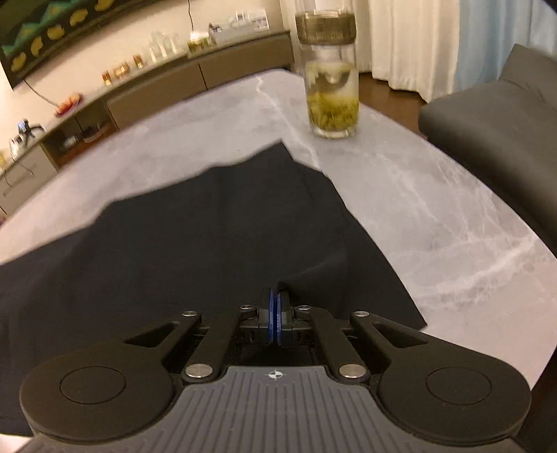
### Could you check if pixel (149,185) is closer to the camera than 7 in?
Nope

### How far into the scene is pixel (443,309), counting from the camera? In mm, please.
Pixel (443,309) sits about 157 mm away.

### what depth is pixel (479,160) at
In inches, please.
Roughly 16.8 in.

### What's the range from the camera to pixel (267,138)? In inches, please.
I'd say 13.4 in.

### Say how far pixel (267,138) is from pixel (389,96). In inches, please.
About 53.4 in, straight-line.

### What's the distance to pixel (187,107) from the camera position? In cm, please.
47.9 cm from the camera.

